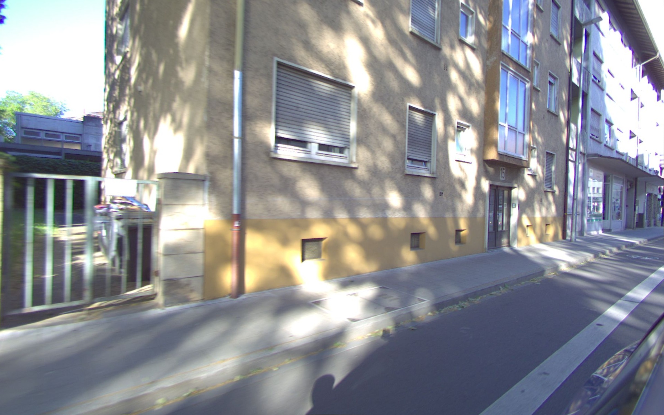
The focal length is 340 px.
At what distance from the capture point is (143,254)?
14.1ft

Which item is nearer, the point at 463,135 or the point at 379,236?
the point at 379,236

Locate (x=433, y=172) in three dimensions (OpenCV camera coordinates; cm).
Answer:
(249, -71, 806)

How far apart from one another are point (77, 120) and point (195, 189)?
35297 mm

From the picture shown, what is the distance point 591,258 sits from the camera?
10.1 metres

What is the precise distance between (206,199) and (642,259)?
12.3 metres

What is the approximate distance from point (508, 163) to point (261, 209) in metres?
8.74

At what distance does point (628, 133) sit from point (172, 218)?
29.0m

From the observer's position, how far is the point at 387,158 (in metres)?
7.04

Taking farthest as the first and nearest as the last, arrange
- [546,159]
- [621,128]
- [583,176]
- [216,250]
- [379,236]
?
[621,128]
[583,176]
[546,159]
[379,236]
[216,250]

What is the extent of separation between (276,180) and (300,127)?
40.3 inches

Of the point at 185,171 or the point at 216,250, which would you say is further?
the point at 185,171

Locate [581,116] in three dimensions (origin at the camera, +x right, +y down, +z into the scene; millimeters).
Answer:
(10174, -3361, 13776)

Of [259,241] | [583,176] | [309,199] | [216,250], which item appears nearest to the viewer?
[216,250]

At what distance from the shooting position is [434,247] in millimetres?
8187

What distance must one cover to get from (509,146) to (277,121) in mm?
7916

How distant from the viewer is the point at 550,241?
41.7ft

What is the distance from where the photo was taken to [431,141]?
817 cm

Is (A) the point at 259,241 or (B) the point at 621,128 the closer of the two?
(A) the point at 259,241

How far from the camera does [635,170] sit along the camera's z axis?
902 inches

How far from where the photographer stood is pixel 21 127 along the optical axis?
1155 inches

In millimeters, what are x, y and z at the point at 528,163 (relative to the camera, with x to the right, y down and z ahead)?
(6495, -1251, 11082)

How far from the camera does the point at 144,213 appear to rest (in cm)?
432
